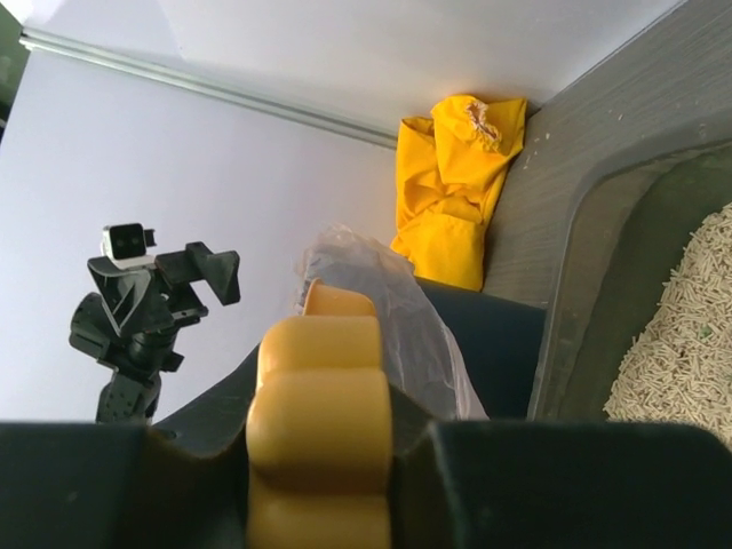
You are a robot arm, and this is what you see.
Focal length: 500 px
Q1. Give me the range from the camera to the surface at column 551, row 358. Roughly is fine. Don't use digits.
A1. thirteen inches

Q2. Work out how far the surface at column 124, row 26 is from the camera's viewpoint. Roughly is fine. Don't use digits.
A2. thirty-three inches

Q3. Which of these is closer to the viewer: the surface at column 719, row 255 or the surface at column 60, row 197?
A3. the surface at column 719, row 255

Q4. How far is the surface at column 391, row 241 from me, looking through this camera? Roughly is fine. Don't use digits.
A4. forty-one inches

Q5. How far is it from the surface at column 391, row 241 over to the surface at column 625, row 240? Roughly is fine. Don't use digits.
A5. twenty-seven inches

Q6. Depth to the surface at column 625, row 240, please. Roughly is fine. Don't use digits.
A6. fourteen inches

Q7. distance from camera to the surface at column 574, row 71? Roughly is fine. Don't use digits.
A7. twenty-six inches

